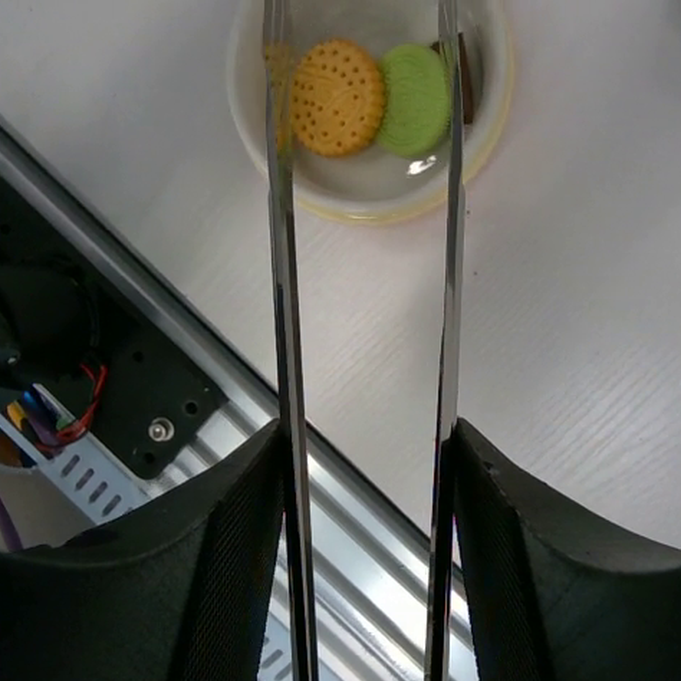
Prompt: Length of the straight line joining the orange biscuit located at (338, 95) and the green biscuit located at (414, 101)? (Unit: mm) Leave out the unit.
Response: 33

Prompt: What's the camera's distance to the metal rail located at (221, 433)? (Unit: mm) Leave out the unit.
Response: 308

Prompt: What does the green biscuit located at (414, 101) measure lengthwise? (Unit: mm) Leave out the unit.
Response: 43

